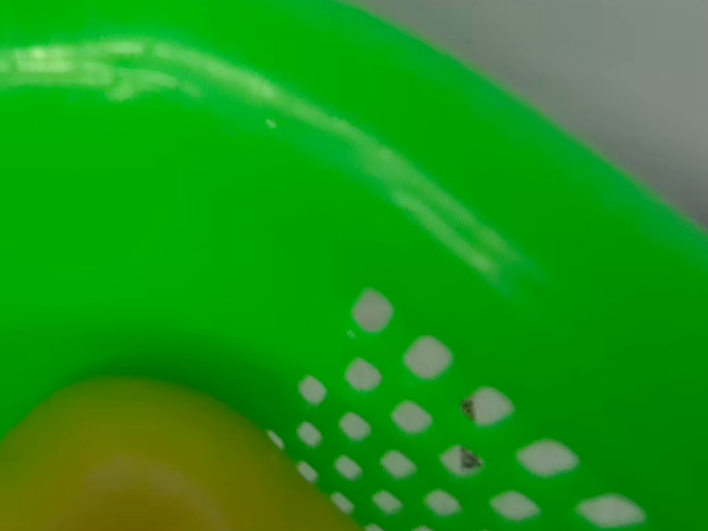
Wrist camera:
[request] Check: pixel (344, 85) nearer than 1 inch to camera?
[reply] No.
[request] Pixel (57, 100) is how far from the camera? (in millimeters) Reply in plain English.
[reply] The camera is separated from pixel (57, 100) by 64 millimeters.
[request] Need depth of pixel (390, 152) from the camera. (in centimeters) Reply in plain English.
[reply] Along the camera's viewing axis, pixel (390, 152) is 6.6 centimeters out.
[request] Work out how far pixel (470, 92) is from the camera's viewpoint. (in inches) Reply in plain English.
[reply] The estimated depth of pixel (470, 92) from the camera is 2.6 inches.
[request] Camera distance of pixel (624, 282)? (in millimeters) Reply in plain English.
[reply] The camera sees pixel (624, 282) at a depth of 66 millimeters.
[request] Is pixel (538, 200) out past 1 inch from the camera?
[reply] Yes.
